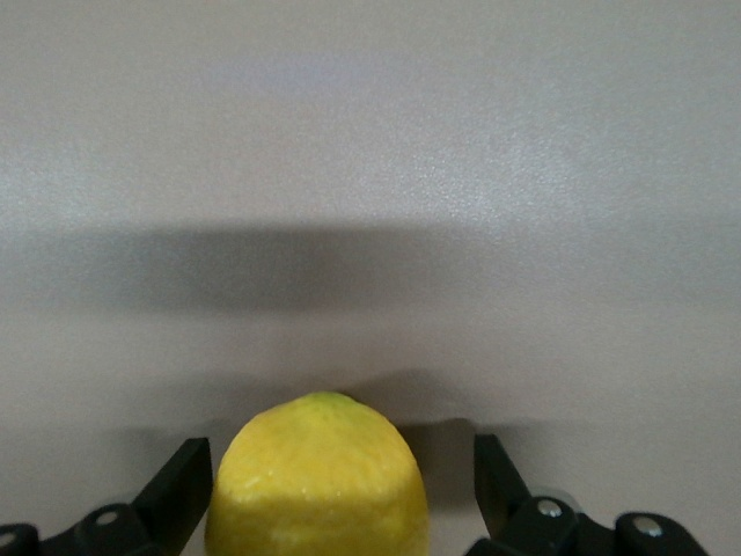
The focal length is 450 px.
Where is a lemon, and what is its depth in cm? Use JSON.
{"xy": [320, 480], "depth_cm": 11.4}
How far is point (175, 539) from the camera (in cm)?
12.1
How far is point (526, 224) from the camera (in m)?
0.146
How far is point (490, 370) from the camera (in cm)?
15.2
